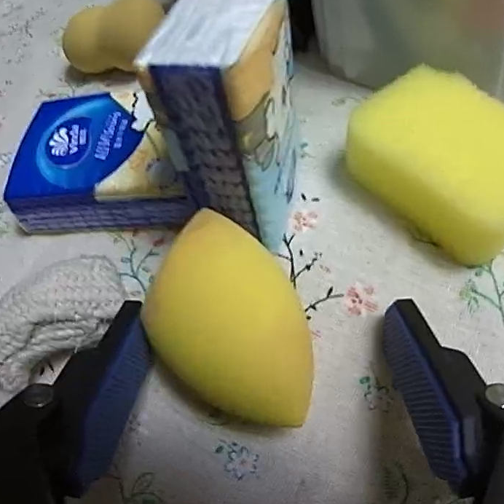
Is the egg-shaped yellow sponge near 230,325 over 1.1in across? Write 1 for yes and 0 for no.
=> 1
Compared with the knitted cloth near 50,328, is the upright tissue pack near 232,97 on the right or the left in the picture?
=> right
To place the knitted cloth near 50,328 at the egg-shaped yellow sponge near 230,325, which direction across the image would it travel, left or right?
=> right
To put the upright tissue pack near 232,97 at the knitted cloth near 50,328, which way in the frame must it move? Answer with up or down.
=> down
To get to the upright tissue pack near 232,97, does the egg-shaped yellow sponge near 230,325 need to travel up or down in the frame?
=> up
